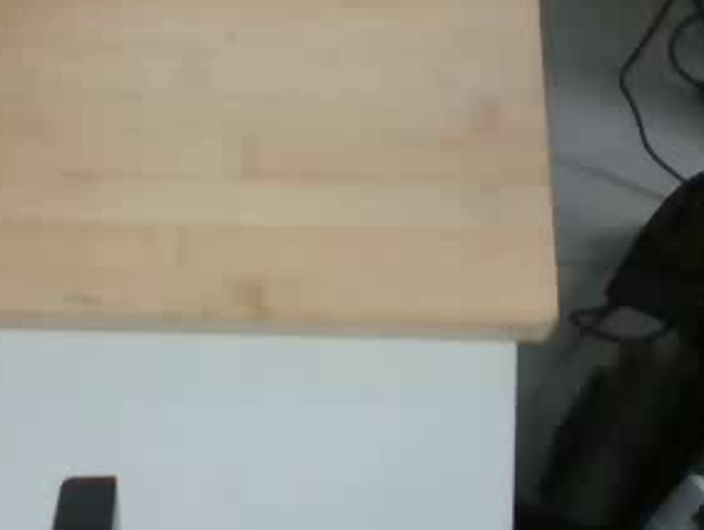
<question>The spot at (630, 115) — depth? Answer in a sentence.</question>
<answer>The z-distance from the camera to the spot at (630, 115) is 1.758 meters.</answer>
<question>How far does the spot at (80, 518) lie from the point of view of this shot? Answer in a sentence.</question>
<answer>The depth at the spot at (80, 518) is 0.163 meters.</answer>
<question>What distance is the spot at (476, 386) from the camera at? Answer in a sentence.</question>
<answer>Along the camera's viewing axis, the spot at (476, 386) is 0.651 meters out.</answer>
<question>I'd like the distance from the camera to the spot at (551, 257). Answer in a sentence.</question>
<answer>Measured from the camera, the spot at (551, 257) is 0.680 meters away.</answer>
